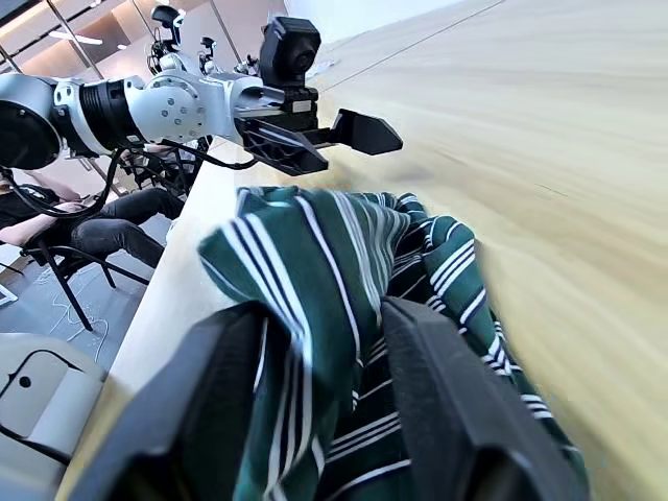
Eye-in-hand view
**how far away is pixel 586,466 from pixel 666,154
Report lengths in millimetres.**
192 mm

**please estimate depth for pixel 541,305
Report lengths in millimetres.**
149 mm

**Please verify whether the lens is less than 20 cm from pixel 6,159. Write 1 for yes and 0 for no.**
0

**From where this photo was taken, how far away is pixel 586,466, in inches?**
4.0 in

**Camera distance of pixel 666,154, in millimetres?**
183 mm

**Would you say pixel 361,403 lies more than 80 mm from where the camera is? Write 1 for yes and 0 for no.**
1

